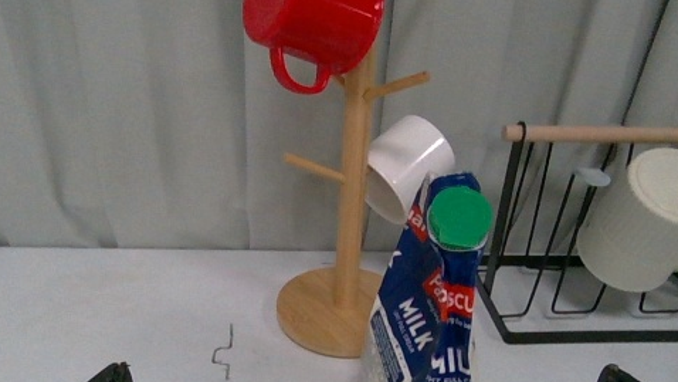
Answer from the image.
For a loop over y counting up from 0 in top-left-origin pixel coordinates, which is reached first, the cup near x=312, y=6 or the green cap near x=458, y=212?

The cup

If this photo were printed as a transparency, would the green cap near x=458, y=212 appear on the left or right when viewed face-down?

Left

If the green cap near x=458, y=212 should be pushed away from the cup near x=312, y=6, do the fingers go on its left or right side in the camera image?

Left

